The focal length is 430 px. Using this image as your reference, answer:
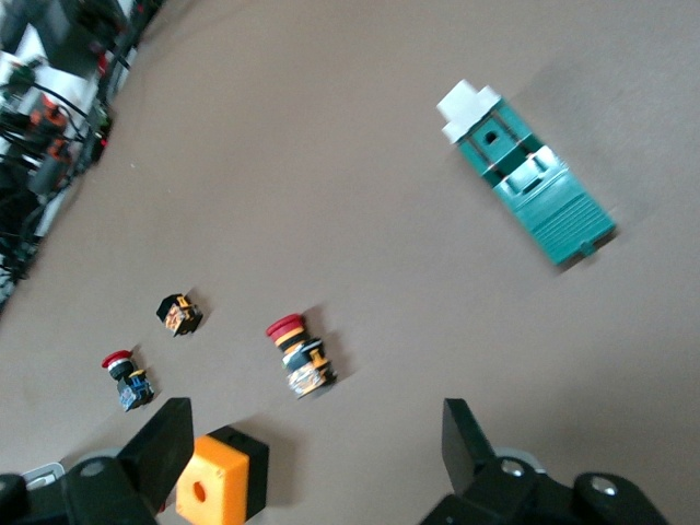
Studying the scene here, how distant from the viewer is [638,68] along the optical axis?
0.269 meters

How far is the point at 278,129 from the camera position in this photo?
43.6 centimetres

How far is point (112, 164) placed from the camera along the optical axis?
60.8 centimetres

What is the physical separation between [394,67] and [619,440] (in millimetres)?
331

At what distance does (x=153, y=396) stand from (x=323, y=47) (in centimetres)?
49.0

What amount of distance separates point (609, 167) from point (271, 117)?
0.314 metres

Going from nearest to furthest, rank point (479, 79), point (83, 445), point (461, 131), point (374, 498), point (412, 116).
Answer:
point (461, 131) < point (479, 79) < point (412, 116) < point (374, 498) < point (83, 445)

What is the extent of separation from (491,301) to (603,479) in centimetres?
23.5

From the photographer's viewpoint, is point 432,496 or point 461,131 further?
point 432,496

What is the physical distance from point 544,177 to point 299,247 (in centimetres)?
23.8

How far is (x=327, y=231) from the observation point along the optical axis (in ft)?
1.336

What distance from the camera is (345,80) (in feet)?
1.277

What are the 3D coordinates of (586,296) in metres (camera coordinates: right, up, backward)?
(0.161, -0.020, -0.290)

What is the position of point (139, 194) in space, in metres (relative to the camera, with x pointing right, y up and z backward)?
(-0.291, 0.100, -0.574)

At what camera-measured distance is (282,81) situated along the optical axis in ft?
1.409

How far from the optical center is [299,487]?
0.439m

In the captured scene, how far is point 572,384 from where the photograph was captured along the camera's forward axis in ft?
0.974

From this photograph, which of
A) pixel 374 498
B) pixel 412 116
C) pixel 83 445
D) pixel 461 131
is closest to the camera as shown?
pixel 461 131

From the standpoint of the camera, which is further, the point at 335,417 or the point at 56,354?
the point at 56,354

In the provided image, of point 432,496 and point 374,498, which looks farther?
point 374,498

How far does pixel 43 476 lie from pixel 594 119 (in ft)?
3.050

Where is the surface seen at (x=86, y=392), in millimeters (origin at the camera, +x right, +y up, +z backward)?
(-428, -201, -676)

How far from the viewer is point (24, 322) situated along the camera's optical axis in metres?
0.793
